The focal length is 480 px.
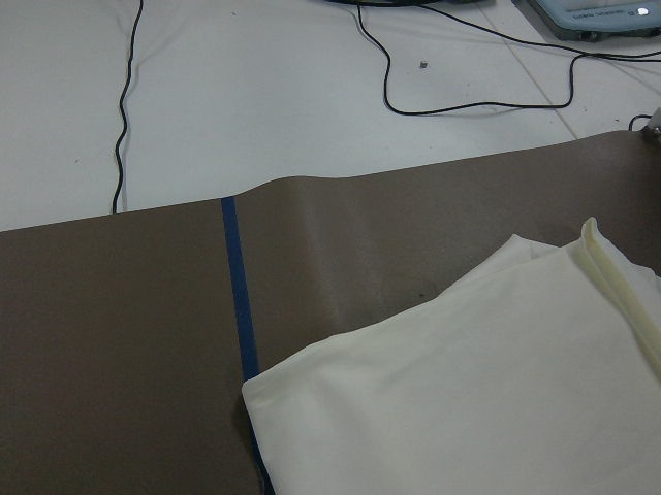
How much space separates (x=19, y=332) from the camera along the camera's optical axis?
0.310 meters

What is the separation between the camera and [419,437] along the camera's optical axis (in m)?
0.276

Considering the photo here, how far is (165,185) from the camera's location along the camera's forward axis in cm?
52.0

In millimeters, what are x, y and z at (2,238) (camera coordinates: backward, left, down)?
(-352, 241, -9)

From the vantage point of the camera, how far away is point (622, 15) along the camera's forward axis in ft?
2.226

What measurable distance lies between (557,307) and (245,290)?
21.2 centimetres

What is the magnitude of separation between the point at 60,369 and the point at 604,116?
0.633m

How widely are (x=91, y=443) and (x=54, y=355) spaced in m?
0.065

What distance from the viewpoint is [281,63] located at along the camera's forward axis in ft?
2.127

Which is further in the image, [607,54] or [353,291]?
[607,54]

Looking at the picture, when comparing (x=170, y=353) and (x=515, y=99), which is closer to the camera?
(x=170, y=353)

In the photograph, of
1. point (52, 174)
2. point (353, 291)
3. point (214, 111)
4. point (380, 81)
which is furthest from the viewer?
point (380, 81)

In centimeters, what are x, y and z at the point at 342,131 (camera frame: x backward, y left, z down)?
(-57.2, -1.3, -14.2)

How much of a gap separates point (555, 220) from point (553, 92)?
0.330m

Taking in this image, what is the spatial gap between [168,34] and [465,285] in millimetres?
579

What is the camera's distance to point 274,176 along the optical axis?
0.528 meters

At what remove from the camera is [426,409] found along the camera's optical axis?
11.21 inches

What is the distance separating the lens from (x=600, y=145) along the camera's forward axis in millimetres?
413

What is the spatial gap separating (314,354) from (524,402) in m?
0.130

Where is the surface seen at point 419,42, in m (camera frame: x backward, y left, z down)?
(-0.680, -0.126, -0.294)

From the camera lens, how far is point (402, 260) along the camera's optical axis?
34.5 cm

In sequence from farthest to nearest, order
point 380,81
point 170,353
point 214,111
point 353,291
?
point 380,81, point 214,111, point 353,291, point 170,353

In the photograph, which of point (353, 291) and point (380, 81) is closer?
point (353, 291)
